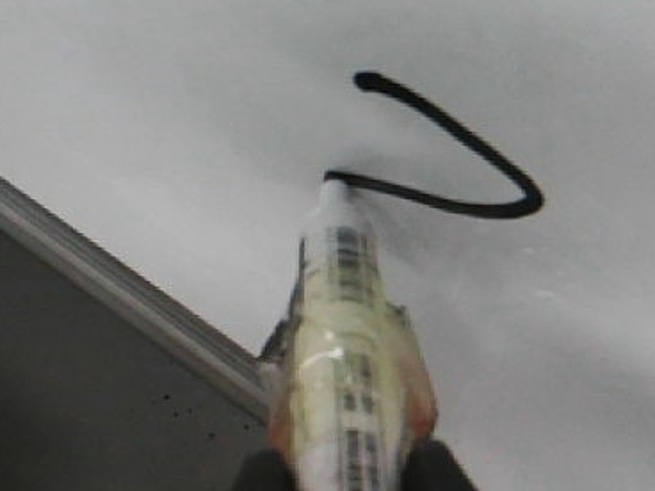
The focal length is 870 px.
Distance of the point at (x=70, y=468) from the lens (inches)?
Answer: 42.7
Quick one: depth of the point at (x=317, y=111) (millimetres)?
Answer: 170
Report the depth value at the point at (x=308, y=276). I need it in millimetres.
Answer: 139
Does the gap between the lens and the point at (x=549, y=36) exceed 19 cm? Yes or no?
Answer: No
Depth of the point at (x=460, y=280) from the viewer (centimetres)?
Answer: 17.3
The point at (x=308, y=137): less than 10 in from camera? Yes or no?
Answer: Yes
